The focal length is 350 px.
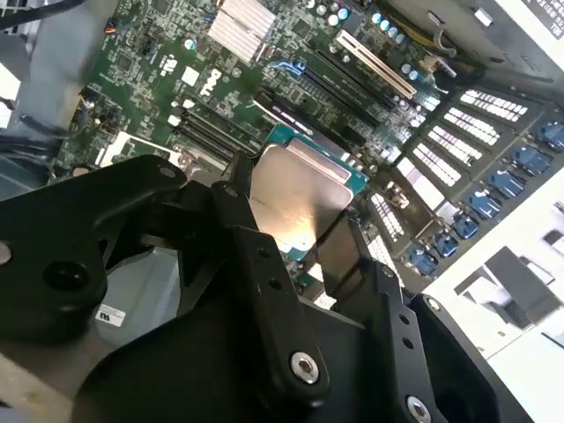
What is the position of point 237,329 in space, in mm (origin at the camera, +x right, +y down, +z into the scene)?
(-9, 25, 74)

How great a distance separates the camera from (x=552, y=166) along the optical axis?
21.0 cm

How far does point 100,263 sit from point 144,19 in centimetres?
29.6

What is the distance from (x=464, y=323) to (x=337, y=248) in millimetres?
462

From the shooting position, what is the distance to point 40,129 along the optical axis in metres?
0.350

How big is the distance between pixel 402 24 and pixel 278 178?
0.236 meters

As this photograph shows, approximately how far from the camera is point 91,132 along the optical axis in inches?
13.32

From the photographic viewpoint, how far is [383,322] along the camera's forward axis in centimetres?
8.9

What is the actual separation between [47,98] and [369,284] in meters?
0.367

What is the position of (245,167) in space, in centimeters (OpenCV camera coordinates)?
(-1.4, -1.7, 13.7)

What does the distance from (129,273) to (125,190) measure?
0.975 ft

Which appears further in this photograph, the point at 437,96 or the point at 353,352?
the point at 437,96

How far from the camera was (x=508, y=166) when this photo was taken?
0.237 metres

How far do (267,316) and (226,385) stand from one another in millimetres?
14

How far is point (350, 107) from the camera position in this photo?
0.330 metres

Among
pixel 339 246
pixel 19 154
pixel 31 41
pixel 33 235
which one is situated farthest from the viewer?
pixel 19 154

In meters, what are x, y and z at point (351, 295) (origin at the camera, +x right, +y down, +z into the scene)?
(0.023, 0.028, 0.116)

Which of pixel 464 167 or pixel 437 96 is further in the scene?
pixel 437 96

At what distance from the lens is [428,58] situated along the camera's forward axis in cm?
30.3

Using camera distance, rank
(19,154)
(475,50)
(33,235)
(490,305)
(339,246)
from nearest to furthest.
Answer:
(33,235)
(339,246)
(475,50)
(19,154)
(490,305)

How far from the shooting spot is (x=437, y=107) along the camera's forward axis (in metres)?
0.331

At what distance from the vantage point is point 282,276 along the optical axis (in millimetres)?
83

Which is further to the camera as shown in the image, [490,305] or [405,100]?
[490,305]
